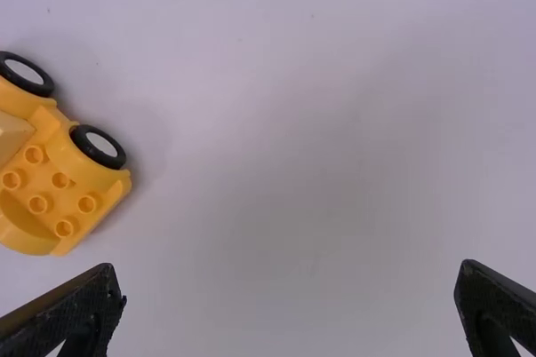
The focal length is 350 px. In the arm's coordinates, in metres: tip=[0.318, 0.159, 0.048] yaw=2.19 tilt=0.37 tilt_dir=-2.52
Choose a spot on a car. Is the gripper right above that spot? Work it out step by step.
Car: pixel (64, 175)
Where the gripper would land: (288, 208)
Offset right in the image: about -0.101 m
Offset up in the image: about 0.022 m
Image right, in the arm's axes = (cos(yaw), sin(yaw)) = (cos(2.19), sin(2.19)) = (-0.580, 0.814)
Image up, in the arm's axes = (-sin(yaw), cos(yaw)) = (-0.814, -0.580)
Move = offset right * image right + offset up * image up = -0.101 * (-0.580, 0.814) + 0.022 * (-0.814, -0.580) = (0.041, -0.095) m
New position = tip + move = (0.318, 0.159) + (0.041, -0.095) = (0.359, 0.064) m
Length of the move = sqrt(0.041^2 + (-0.095)^2) = 0.103 m
Lined up (within 0.02 m)? 0.103 >= 0.02, so no
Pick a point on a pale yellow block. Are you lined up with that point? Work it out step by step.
Pale yellow block: pixel (16, 130)
Where the gripper would land: (288, 208)
Offset right in the image: about -0.114 m
Offset up in the image: about 0.042 m
Image right, in the arm's axes = (cos(yaw), sin(yaw)) = (cos(2.19), sin(2.19)) = (-0.580, 0.814)
Image up, in the arm's axes = (-sin(yaw), cos(yaw)) = (-0.814, -0.580)
Move = offset right * image right + offset up * image up = -0.114 * (-0.580, 0.814) + 0.042 * (-0.814, -0.580) = (0.032, -0.117) m
New position = tip + move = (0.318, 0.159) + (0.032, -0.117) = (0.350, 0.042) m
Length of the move = sqrt(0.032^2 + (-0.117)^2) = 0.121 m
Lined up (within 0.02 m)? 0.121 >= 0.02, so no
